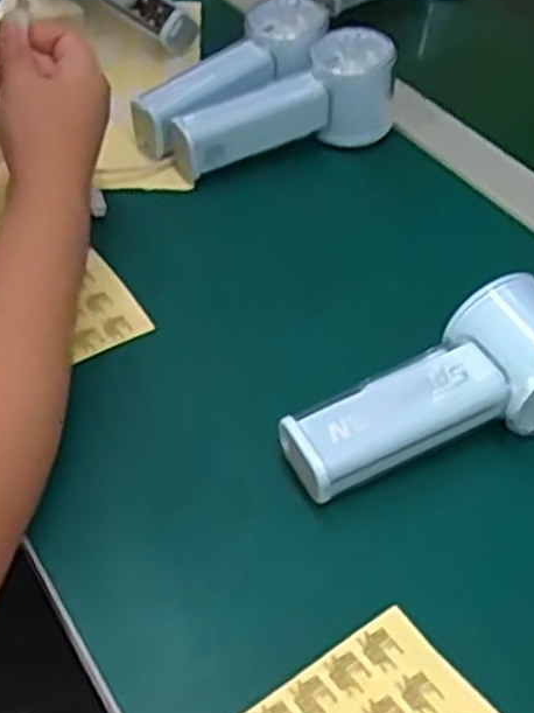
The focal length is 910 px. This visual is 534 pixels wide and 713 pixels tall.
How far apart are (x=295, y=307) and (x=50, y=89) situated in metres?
0.192

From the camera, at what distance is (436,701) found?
0.348 meters

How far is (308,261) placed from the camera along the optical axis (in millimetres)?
571

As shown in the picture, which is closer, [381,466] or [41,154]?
[381,466]

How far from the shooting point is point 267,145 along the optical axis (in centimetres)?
58.9

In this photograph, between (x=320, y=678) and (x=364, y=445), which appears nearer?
(x=320, y=678)

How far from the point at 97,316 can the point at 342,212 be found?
18.7 centimetres

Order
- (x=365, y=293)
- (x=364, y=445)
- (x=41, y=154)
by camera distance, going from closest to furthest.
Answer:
(x=364, y=445) < (x=41, y=154) < (x=365, y=293)

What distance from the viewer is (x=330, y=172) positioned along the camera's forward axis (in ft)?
1.978

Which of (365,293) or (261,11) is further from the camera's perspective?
(261,11)

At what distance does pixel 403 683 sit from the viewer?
353mm

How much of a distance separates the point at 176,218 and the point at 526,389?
0.248 metres

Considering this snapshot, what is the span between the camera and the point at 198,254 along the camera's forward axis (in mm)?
557

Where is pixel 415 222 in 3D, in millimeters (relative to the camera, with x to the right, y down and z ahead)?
(94, -85, 579)

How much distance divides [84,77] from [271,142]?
138 millimetres

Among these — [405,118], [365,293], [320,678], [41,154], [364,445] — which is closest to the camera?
[320,678]

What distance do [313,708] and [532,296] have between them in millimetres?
211

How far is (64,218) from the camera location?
45.4 centimetres

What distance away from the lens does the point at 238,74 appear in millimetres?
606

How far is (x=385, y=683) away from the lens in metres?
0.352

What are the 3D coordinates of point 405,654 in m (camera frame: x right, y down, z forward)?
(0.054, 0.116, 0.361)

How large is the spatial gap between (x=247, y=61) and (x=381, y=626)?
0.391m

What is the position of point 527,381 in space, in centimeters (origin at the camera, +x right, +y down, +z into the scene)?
(11.8, 1.1, 42.1)
